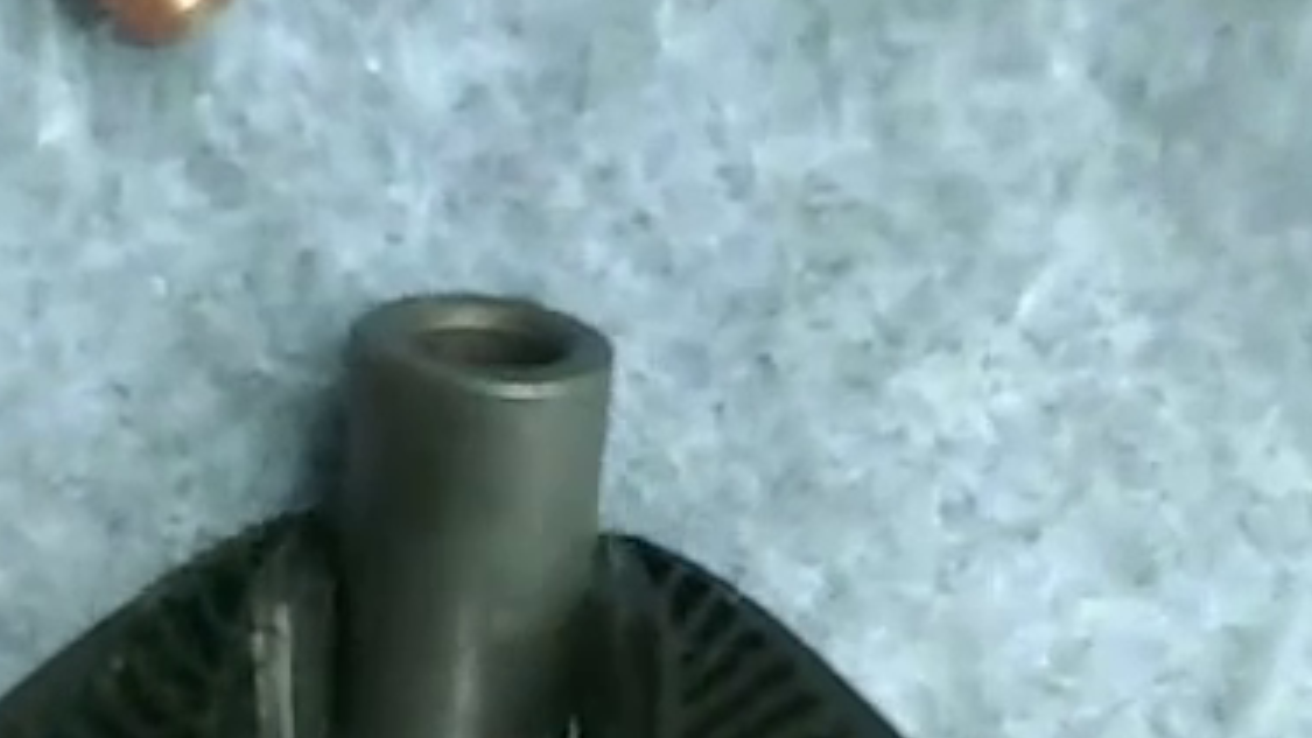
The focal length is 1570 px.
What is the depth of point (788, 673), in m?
0.101
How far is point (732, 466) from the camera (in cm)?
11.7
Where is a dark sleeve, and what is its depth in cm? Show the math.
Position in the image: (467, 533)
Edge pixels: (326, 554), (588, 576)
Apparent size = sqrt((588 - 326)^2 + (576 - 554)^2) = 263 px
Real size: about 1.8 cm
Depth = focal length * real size / apparent size = 1570 * 1.8 / 263 = 10.7 cm
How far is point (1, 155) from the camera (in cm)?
10.8
